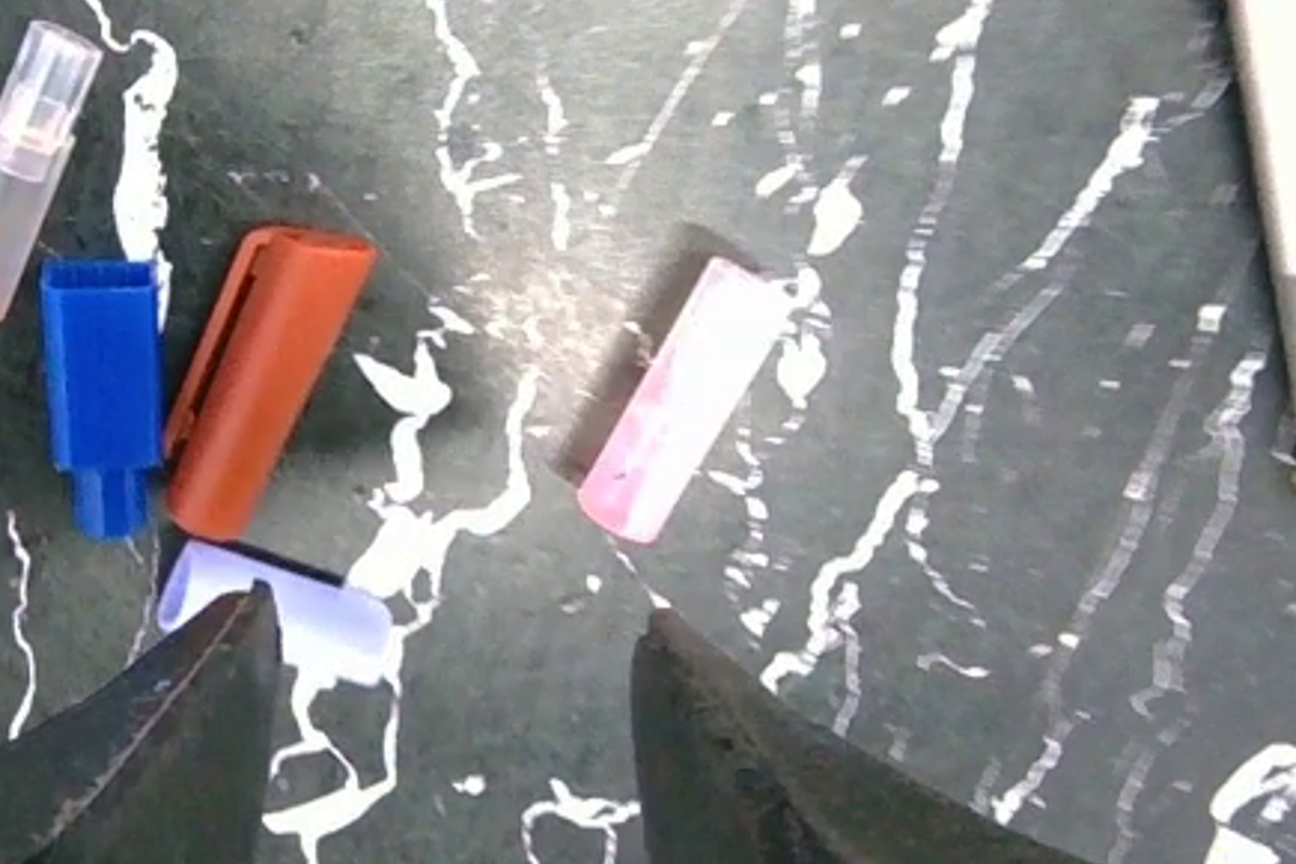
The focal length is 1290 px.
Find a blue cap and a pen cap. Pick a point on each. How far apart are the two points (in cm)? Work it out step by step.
Blue cap: pixel (96, 290), depth ~ 14.5 cm
Pen cap: pixel (290, 281), depth ~ 15.0 cm
Difference across the image ~ 2.1 cm
Depth difference = 15.0 - 14.5 = 0.5 cm
Distance = sqrt(difference across the image**2 + depth difference**2) = sqrt(2.1**2 + 0.5**2) = 2.2 cm
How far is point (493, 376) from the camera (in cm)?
17.3
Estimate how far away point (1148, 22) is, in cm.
17.2
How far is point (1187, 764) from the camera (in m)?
0.24
